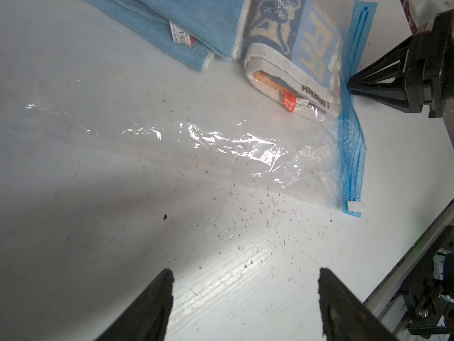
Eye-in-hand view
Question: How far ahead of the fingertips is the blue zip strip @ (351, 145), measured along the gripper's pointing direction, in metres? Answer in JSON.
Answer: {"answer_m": 0.184}

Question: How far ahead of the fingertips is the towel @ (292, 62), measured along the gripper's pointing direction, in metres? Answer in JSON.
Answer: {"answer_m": 0.166}

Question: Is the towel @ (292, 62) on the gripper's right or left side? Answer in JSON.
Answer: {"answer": "right"}

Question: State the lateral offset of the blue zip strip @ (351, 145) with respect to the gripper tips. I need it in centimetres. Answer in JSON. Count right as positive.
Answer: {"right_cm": 14.5}

